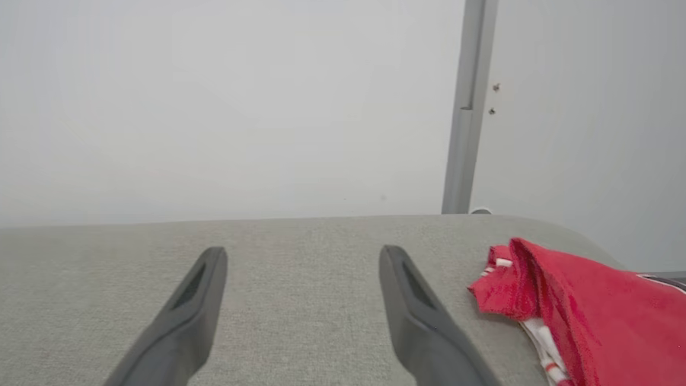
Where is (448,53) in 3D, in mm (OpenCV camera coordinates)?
(152, -203, 569)

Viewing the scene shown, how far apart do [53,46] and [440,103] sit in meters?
0.583

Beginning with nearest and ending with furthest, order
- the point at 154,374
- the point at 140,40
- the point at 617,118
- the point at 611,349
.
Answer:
the point at 154,374, the point at 611,349, the point at 140,40, the point at 617,118

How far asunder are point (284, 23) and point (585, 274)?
45.6cm

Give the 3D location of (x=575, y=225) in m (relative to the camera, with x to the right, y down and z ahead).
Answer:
(0.449, 0.064, 0.789)

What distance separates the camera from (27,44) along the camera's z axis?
1.597 ft

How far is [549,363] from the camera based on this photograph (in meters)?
0.270

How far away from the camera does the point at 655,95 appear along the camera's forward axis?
70.5 centimetres

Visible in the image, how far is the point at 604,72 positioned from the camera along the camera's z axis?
26.62 inches

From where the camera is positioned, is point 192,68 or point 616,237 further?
point 616,237

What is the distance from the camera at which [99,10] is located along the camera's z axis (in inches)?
19.01

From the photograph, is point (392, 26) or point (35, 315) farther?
point (392, 26)

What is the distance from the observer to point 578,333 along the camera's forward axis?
0.841 feet

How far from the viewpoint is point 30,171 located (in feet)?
1.860

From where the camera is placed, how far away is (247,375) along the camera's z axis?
25.1 cm

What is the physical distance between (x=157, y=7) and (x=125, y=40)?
0.228ft

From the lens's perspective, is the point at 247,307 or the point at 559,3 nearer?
the point at 247,307

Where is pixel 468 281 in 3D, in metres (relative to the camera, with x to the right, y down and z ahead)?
(0.112, 0.080, 0.357)

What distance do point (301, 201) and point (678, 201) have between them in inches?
29.24

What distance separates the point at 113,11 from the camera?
0.486 m

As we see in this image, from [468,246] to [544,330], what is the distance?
0.468 ft

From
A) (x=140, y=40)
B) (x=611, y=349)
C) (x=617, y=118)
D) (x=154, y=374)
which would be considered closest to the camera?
(x=154, y=374)

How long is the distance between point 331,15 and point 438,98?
203mm
